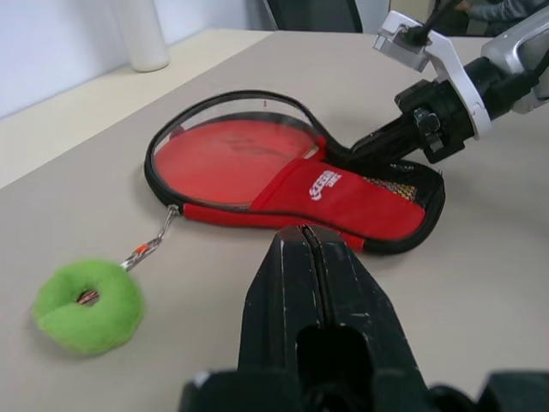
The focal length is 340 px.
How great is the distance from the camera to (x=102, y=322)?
196 mm

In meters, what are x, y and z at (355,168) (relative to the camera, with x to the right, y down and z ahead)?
(0.070, -0.034, 0.291)

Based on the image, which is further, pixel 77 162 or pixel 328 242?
pixel 77 162

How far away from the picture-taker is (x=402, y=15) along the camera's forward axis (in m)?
0.244

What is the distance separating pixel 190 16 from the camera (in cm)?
73.9

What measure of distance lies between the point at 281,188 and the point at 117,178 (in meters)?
0.172

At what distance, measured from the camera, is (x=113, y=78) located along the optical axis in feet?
1.991

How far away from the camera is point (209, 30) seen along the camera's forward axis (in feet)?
2.653

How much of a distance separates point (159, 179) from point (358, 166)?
0.564ft

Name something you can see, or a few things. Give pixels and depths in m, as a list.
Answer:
- table tennis paddle (228,155): 0.324 m
- red panel (343,201): 0.256 m

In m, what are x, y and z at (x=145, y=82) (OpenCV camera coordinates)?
(-0.218, -0.213, 0.572)

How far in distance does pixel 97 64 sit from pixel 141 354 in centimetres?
56.3

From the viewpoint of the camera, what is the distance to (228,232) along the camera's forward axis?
10.27 inches

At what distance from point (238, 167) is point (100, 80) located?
1.490ft

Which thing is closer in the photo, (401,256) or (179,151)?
(401,256)

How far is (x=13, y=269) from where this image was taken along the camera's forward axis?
0.244 metres

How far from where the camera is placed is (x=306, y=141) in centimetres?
32.9
